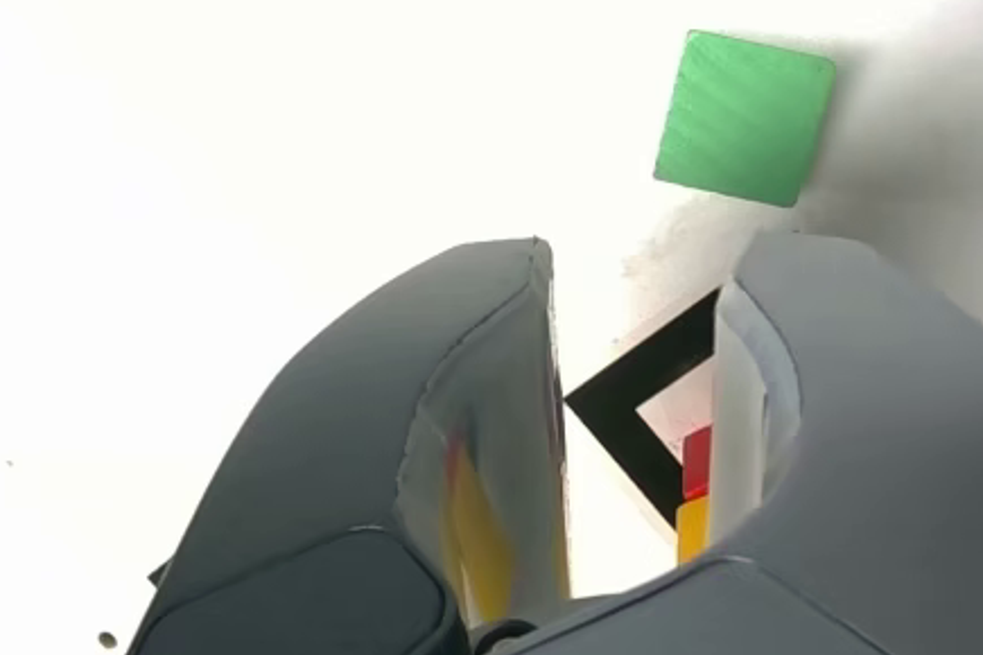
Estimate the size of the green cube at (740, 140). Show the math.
Real size ≈ 4.0 cm
Opposite edges: (728, 195), (762, 45)
Size in the image = √((762 - 728)² + (195 - 45)²) = 154 px
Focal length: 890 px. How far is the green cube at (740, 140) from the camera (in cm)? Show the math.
Depth = focal length · real size / size in the image = 890 · 4.0 / 154 = 23.1 cm
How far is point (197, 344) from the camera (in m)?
0.322
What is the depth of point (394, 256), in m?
0.300
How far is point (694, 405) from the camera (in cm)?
30.2
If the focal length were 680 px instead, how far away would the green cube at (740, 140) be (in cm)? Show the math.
Depth = focal length · real size / size in the image = 680 · 4.0 / 154 = 17.7 cm
